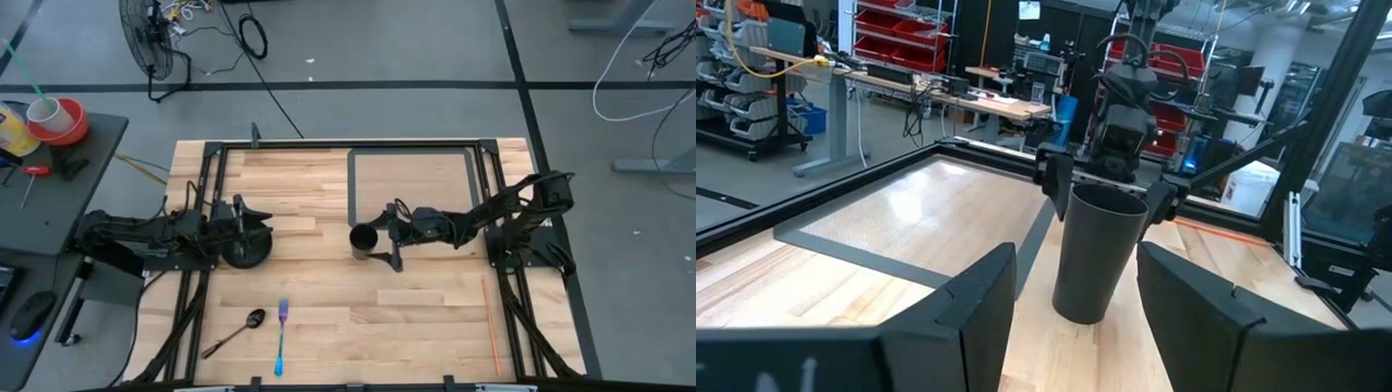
can u tell if the cup at pixel (x=1097, y=256) is left or right of gripper
Tell me briefly.
Right, that's it.
How far does the arm still need to advance before the fingertips are even with the cup at pixel (x=1097, y=256)? [mm] No need to be exact. Tell me briefly.
Roughly 194 millimetres.
